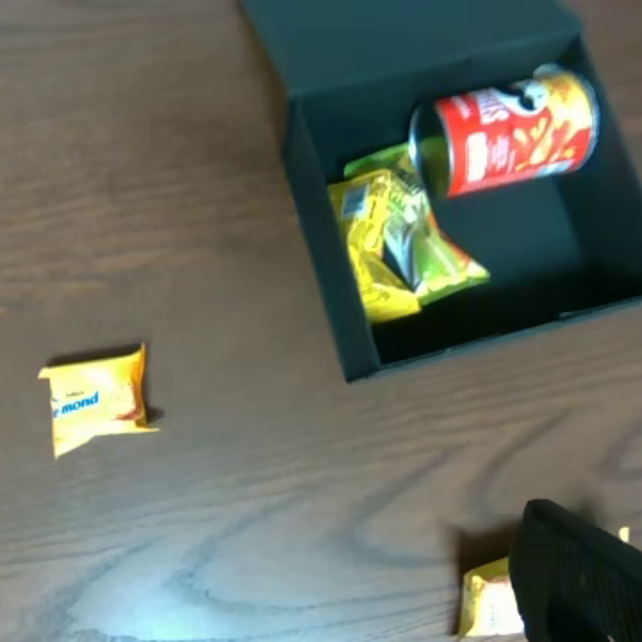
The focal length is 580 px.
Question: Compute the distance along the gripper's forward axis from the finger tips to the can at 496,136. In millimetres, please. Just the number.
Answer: 314

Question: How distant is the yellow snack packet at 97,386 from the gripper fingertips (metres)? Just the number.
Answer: 0.303

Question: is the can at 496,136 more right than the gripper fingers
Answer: yes

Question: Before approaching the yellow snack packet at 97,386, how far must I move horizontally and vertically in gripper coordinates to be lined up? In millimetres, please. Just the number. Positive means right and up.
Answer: (-95, -135)

